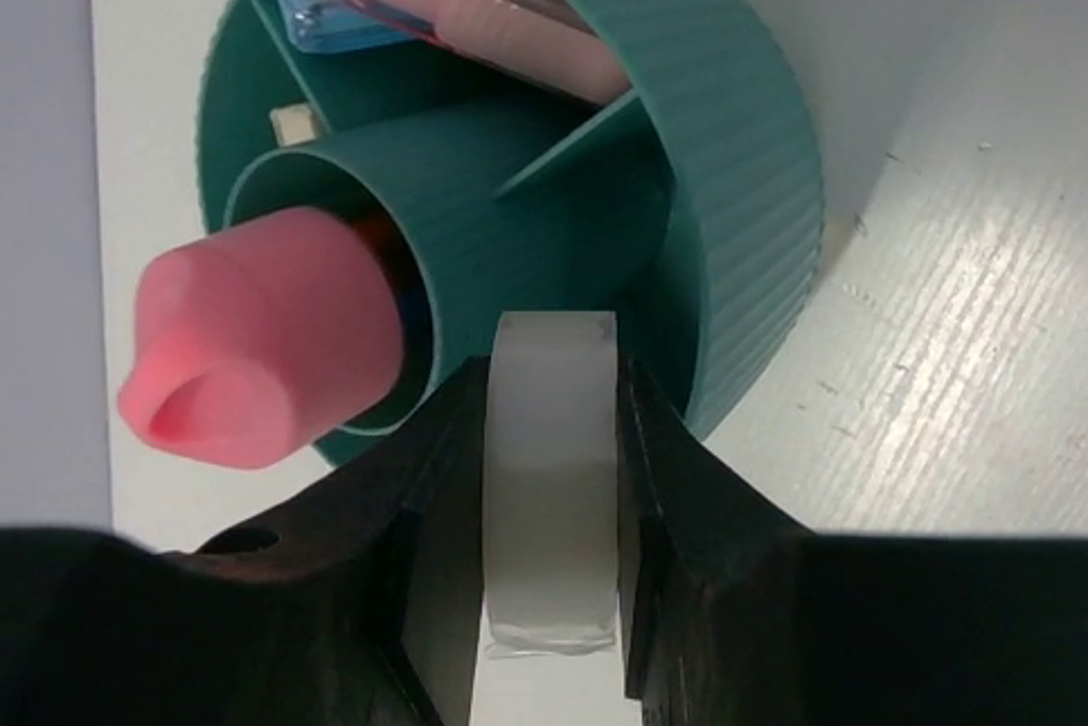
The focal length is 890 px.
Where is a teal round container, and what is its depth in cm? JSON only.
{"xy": [537, 201], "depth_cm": 18.9}
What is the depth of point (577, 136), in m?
0.17
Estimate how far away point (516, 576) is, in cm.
12.5
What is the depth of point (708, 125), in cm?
16.6
